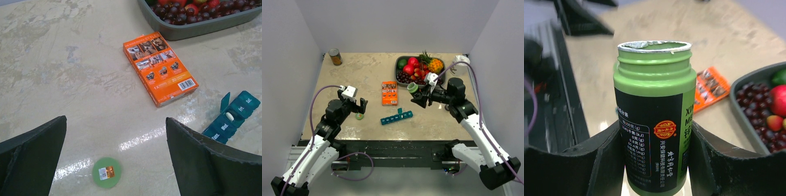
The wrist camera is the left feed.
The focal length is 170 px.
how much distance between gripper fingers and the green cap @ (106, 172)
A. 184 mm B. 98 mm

A

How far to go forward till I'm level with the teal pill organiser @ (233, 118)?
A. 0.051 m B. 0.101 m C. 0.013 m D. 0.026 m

B

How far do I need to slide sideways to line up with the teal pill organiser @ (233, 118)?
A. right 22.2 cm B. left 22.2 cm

A

